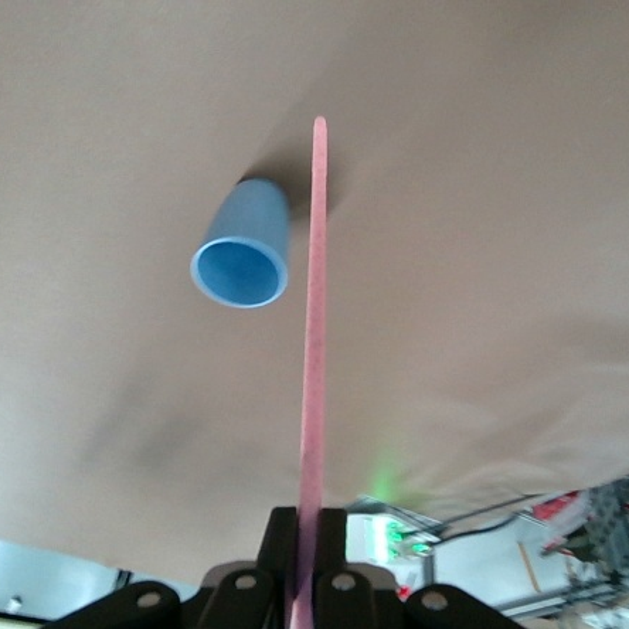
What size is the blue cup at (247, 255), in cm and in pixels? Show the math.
Real span: about 12.0 cm
Edges: (222, 304), (281, 190)
Apparent span = sqrt((281 - 222)^2 + (304 - 190)^2) = 128 px
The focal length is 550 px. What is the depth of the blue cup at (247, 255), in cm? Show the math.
Distance = focal length * real span / apparent span = 550 * 12.0 / 128 = 51.6 cm
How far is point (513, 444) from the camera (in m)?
0.868
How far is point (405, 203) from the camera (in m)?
0.530
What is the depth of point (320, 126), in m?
0.311
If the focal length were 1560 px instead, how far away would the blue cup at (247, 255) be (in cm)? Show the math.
Distance = focal length * real span / apparent span = 1560 * 12.0 / 128 = 146.2 cm
